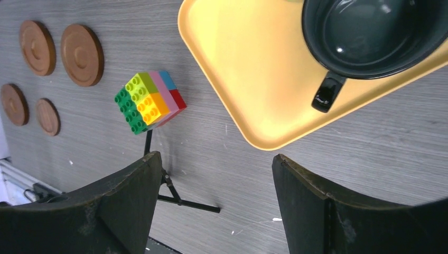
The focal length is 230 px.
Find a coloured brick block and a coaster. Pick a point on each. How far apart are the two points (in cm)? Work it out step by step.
Coloured brick block: pixel (140, 87), depth ≈ 29.9 cm
Coaster: pixel (81, 50), depth ≈ 41.1 cm
Difference in the image plane ≈ 17.2 cm
Depth difference = 41.1 - 29.9 = 11.2 cm
Straight-line distance = √(difference in the image plane² + depth difference²) = √(17.2² + 11.2²) = 20.5 cm
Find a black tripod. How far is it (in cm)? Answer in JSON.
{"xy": [176, 200], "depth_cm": 35.0}
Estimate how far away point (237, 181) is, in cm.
33.7
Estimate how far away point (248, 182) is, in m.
0.328
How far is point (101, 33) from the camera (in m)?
0.386
